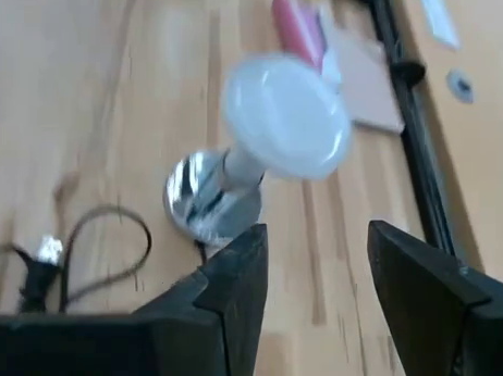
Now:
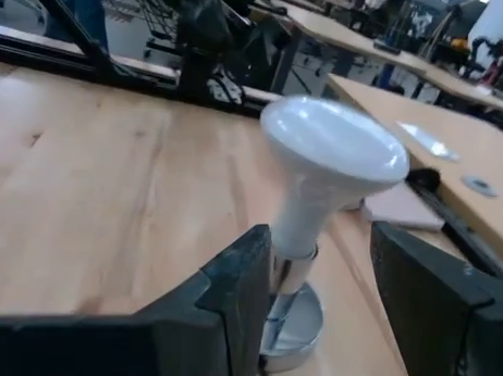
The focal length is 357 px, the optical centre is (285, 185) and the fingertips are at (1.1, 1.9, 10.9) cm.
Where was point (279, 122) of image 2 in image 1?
[237, 88]
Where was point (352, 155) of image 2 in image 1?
[292, 148]
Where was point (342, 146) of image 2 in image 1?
[286, 134]
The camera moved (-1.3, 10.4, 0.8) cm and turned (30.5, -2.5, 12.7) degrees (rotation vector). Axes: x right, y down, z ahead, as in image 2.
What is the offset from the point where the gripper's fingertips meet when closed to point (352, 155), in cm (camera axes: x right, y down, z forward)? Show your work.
Same point in image 1: (292, 148)
Lens distortion: small
Corrected for the turn = (292, 148) rotated by (-30.5, 2.5, -12.7) degrees = (323, 344)
Disparity in y = 344 - 155 = 189 px
Pixels from centre = 344 - 185 = 159 px
Depth = (focal length * move down - pixels from centre * move ahead) / disparity = (357 * 10.4 - 159 * 0.8) / 189 = (3712.8 - 127.2) / 189 = 3585.6 / 189 = 19.0 cm
Right of the camera = (x - centre x) * depth / focal length = (352 - 285) * 19.0 / 357 = 3.6 cm
Down from the camera = (y - centre y) * depth / focal length = (155 - 185) * 19.0 / 357 = -1.6 cm
From the fingertips = (right, down, depth) - fingertips = (3.6, -1.6, 19.0) - (1.1, 1.9, 10.9) = (2.5, -3.5, 8.1) cm
Between the fingers? no
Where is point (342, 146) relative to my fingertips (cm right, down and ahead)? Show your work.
Same point in image 1: (286, 134)
Lens distortion: small
Corrected for the turn = (286, 134) rotated by (-30.5, 2.5, -12.7) degrees = (313, 330)
Disparity in y = 330 - 146 = 184 px
Pixels from centre = 330 - 185 = 145 px
Depth = (focal length * move down - pixels from centre * move ahead) / disparity = (357 * 10.4 - 145 * 0.8) / 184 = (3712.8 - 116) / 184 = 3596.8 / 184 = 19.5 cm
Right of the camera = (x - centre x) * depth / focal length = (342 - 285) * 19.5 / 357 = 3.1 cm
Down from the camera = (y - centre y) * depth / focal length = (146 - 185) * 19.5 / 357 = -2.1 cm
From the fingertips = (right, down, depth) - fingertips = (3.1, -2.1, 19.5) - (1.1, 1.9, 10.9) = (2.0, -4.0, 8.6) cm
Between the fingers? no
